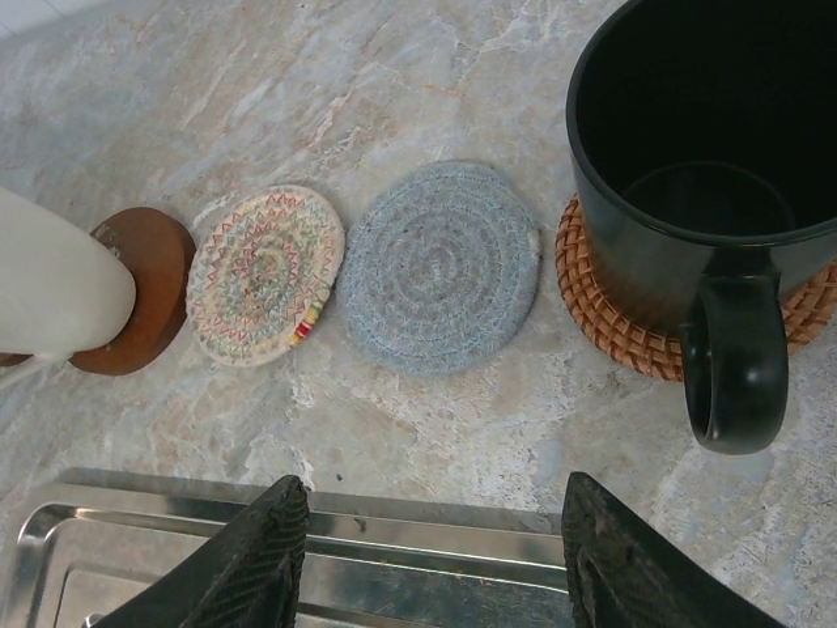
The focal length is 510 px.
(1) Should I advise someone starting from the patterned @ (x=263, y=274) to search to the left in the image for the black mug?
Solution: no
(2) In which direction, rightward or leftward from the camera, would a sideways sweep of the patterned bring it into contact with the black mug?
Solution: rightward
(3) A list sorted from nearest to farthest from the camera puts the patterned before the black mug. Is that order correct or wrong?
Solution: wrong
